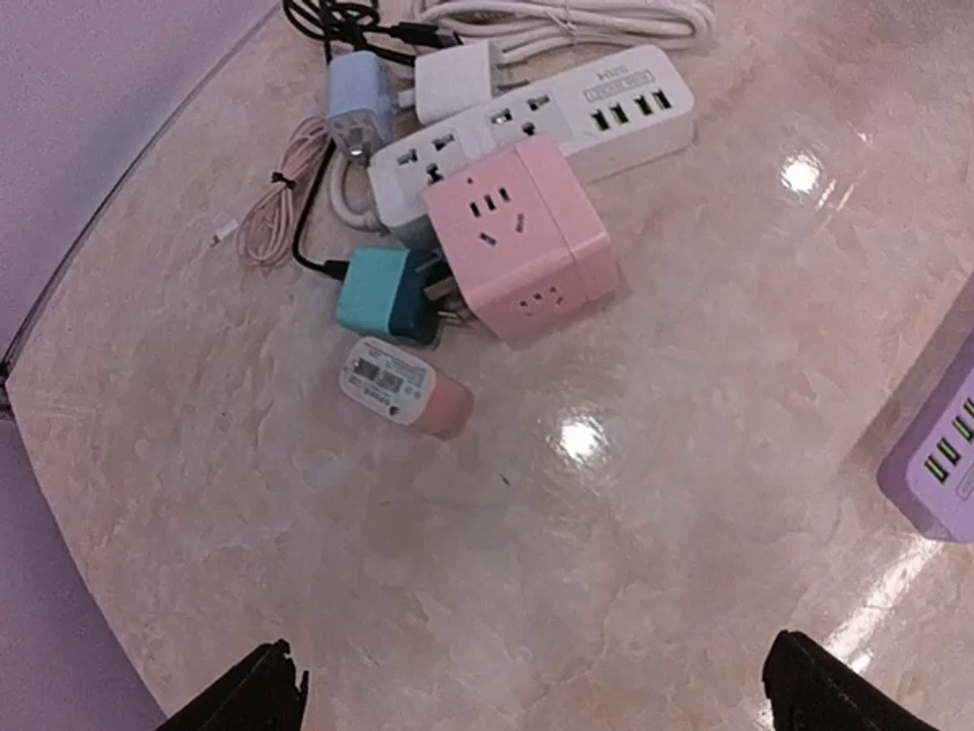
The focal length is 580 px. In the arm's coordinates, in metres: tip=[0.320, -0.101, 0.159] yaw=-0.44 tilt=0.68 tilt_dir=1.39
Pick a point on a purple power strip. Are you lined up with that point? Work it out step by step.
Purple power strip: at (961, 456)
Going straight down, the gripper lands at: (601, 574)
Gap right in the image ≈ 0.156 m
Gap up in the image ≈ 0.038 m
Image right, in the arm's axes = (cos(yaw), sin(yaw)) = (cos(-0.44), sin(-0.44)) = (0.905, -0.426)
Image up, in the arm's axes = (-sin(yaw), cos(yaw)) = (0.426, 0.905)
Move = gap right × image right + gap up × image up = 0.156 × (0.905, -0.426) + 0.038 × (0.426, 0.905) = (0.157, -0.032) m
New position = tip + move = (0.320, -0.101) + (0.157, -0.032) = (0.477, -0.133) m
Distance to move = √(0.157² + (-0.032)²) = 0.160 m
Lined up (within 0.02 m)? 0.160 ≥ 0.02, so no
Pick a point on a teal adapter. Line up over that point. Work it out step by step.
Teal adapter: at (385, 302)
Going straight down, the gripper lands at: (601, 574)
Gap right in the image ≈ -0.088 m
Gap up in the image ≈ 0.122 m
Image right, in the arm's axes = (cos(yaw), sin(yaw)) = (cos(-0.44), sin(-0.44)) = (0.905, -0.426)
Image up, in the arm's axes = (-sin(yaw), cos(yaw)) = (0.426, 0.905)
Move = gap right × image right + gap up × image up = -0.088 × (0.905, -0.426) + 0.122 × (0.426, 0.905) = (-0.028, 0.148) m
New position = tip + move = (0.320, -0.101) + (-0.028, 0.148) = (0.292, 0.047) m
Distance to move = √((-0.028)² + 0.148²) = 0.151 m
Lined up before moving (within 0.02 m)? 0.151 ≥ 0.02, so no
